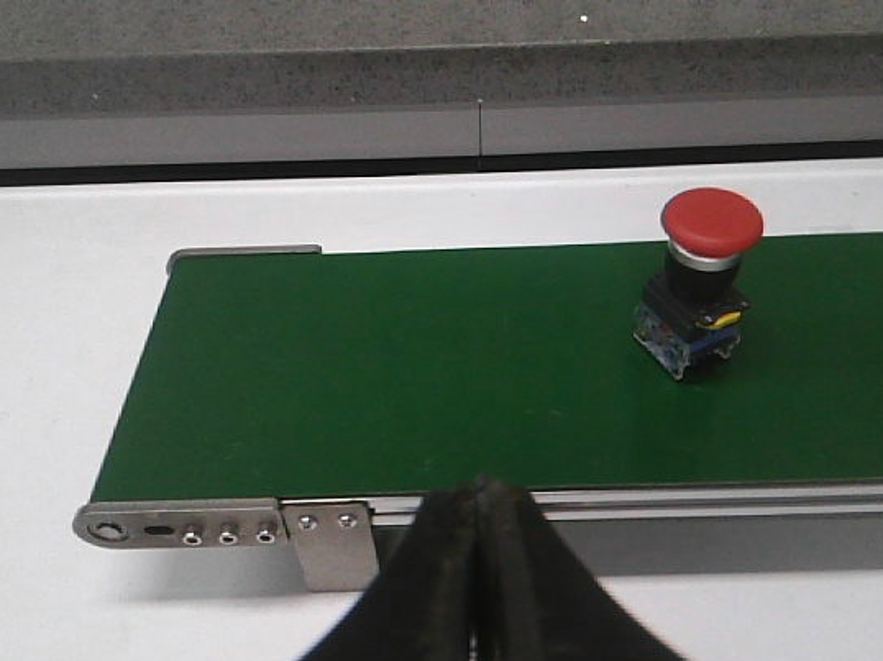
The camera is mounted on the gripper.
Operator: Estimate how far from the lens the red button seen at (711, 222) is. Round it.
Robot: 30 centimetres
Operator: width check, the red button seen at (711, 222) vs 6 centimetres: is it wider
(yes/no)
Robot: No
